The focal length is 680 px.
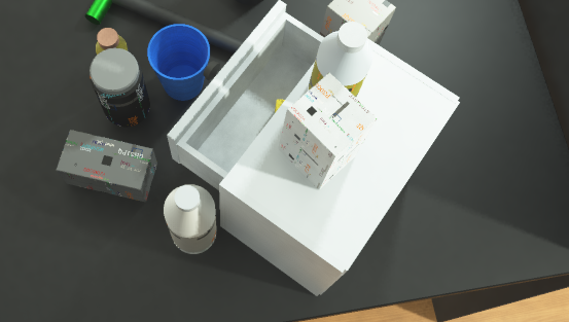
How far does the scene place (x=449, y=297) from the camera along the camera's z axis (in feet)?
5.951

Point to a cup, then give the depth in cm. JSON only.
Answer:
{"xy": [179, 60], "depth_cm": 106.8}

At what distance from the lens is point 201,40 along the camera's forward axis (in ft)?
3.274

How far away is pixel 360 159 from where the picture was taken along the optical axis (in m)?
0.820

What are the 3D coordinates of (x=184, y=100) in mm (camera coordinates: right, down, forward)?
(-157, -96, 1066)

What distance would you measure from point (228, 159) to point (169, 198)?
0.329ft

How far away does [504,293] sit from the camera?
1470 mm

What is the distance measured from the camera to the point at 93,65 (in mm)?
926

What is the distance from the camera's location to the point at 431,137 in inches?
32.94

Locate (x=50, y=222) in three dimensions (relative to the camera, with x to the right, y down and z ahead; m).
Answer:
(-0.343, 0.091, 0.992)

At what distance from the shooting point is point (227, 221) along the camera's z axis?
947mm

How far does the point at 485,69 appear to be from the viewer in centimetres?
112.7

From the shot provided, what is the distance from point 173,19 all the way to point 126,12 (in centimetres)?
8.7

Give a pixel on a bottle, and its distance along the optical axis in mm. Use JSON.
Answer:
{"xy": [344, 58], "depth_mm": 715}

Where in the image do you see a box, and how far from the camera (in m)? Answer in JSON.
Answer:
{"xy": [107, 166], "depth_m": 0.952}

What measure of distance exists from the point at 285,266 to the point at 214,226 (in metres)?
0.117
